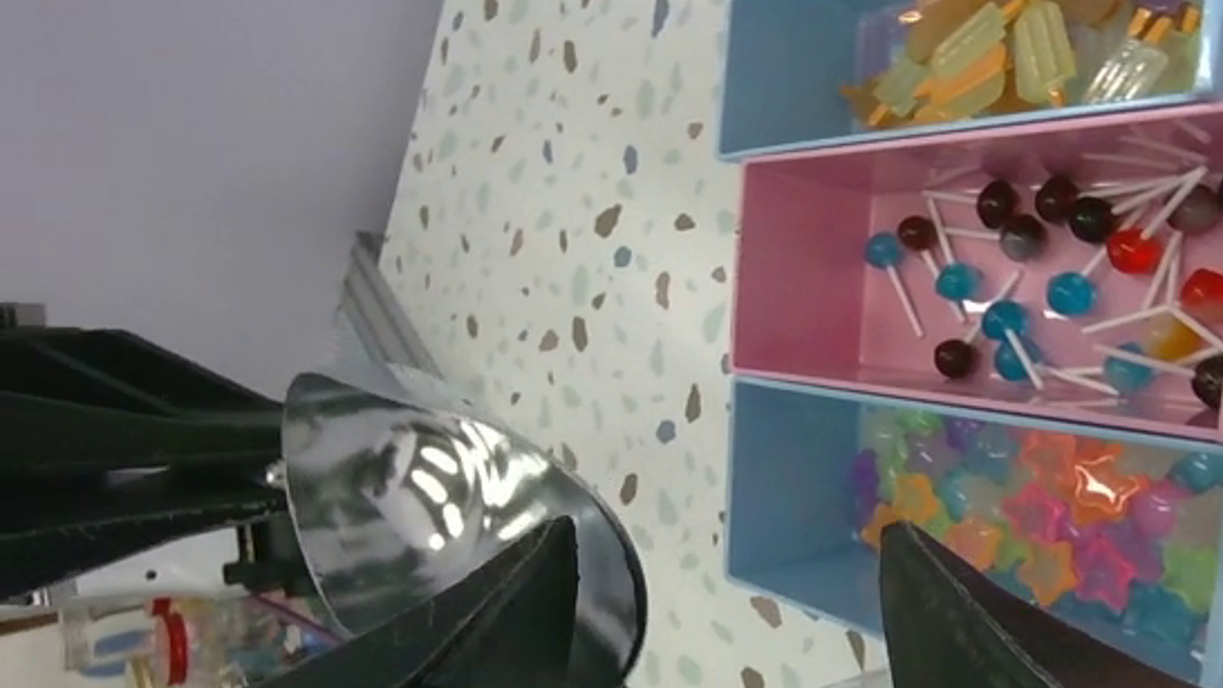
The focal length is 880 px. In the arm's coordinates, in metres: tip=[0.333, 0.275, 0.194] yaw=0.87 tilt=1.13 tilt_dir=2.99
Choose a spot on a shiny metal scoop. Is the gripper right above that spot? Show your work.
Shiny metal scoop: at (411, 485)
Where the gripper would land: (1145, 493)
Gap right in the image ≈ -0.066 m
Gap up in the image ≈ 0.007 m
Image right, in the arm's axes = (cos(yaw), sin(yaw)) = (cos(0.87), sin(0.87)) = (0.645, 0.764)
Image up, in the arm's axes = (-sin(yaw), cos(yaw)) = (-0.764, 0.645)
Move = gap right × image right + gap up × image up = -0.066 × (0.645, 0.764) + 0.007 × (-0.764, 0.645) = (-0.048, -0.046) m
Target = tip + move = (0.333, 0.275) + (-0.048, -0.046) = (0.285, 0.229) m
Distance to move = √((-0.048)² + (-0.046)²) = 0.066 m
Lined up (within 0.02 m)? 0.066 ≥ 0.02, so no
